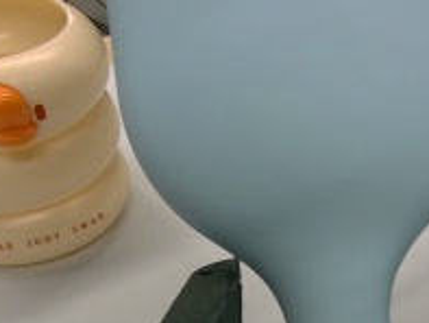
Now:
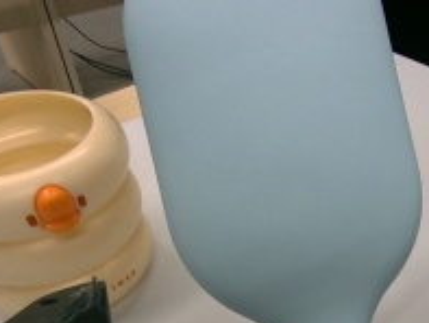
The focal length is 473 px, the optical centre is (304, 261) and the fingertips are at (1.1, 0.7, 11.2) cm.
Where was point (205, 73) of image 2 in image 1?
out of view
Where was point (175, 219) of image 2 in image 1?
[133, 103]
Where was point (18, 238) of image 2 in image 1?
out of view
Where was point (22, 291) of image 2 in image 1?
out of view
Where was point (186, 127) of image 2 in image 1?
out of view
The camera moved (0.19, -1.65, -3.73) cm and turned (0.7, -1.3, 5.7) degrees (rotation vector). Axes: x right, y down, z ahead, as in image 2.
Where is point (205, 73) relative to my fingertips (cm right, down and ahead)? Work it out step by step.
In image 1: out of view, so can't triangulate
Estimated depth ≈ 11.7 cm
Right of the camera = (x − centre x) × depth / focal length = (205 − 304) × 11.7 / 473 = -2.4 cm
Down from the camera = (y − centre y) × depth / focal length = (73 − 261) × 11.7 / 473 = -4.7 cm
Offset = (right, down, depth) − fingertips = (-2.4, -4.7, 11.7) − (1.1, 0.7, 11.2) = (-3.5, -5.4, 0.5) cm
Would the fingertips close on that exact spot? no
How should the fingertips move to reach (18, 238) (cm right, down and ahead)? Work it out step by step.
In image 1: out of view, so can't triangulate
Estimated depth ≈ 21.9 cm
Right of the camera ≈ -13.4 cm
Down from the camera ≈ -1.0 cm
Offset = (right, down, depth) − fingertips = (-13.4, -1.0, 21.9) − (1.1, 0.7, 11.2) = (-14.5, -1.7, 10.7) cm
Would the fingertips close on that exact spot? no
